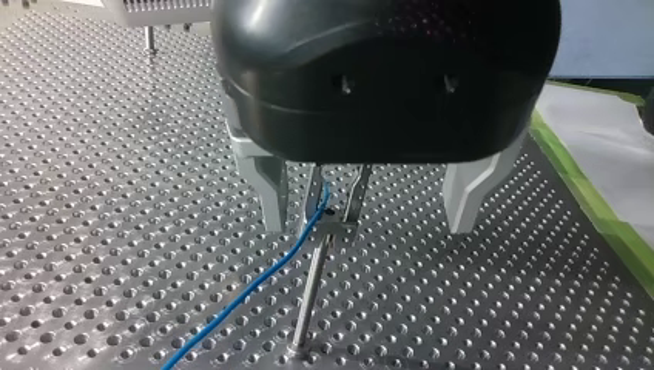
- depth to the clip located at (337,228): 250mm.
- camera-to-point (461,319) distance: 375mm.
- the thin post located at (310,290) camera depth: 286mm.
